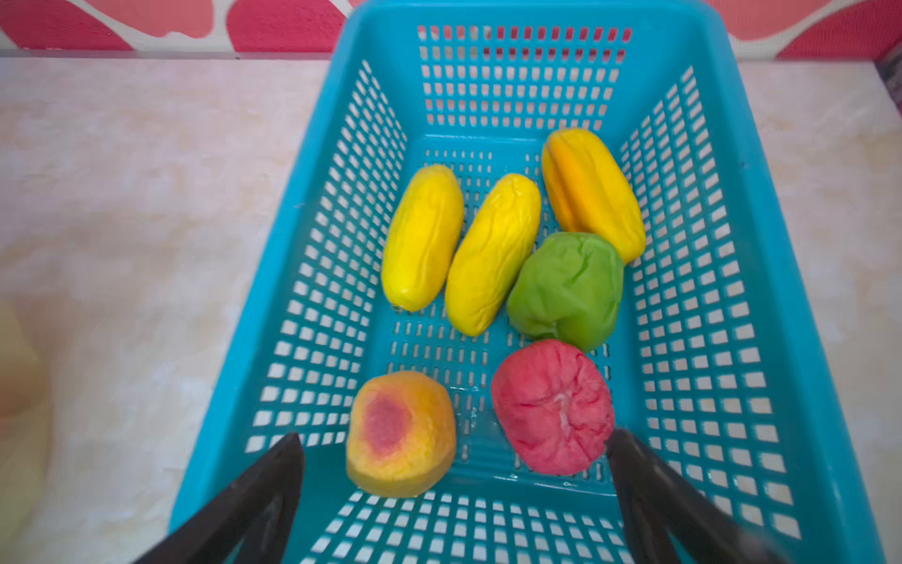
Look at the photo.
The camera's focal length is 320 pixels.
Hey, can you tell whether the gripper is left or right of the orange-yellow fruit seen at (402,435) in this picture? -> right
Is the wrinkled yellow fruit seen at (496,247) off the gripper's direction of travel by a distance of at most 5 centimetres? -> yes
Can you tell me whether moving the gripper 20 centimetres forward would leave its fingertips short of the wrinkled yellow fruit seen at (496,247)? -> no
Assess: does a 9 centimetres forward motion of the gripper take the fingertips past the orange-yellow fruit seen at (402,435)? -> yes
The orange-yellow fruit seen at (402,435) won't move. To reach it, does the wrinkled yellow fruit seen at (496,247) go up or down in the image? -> down
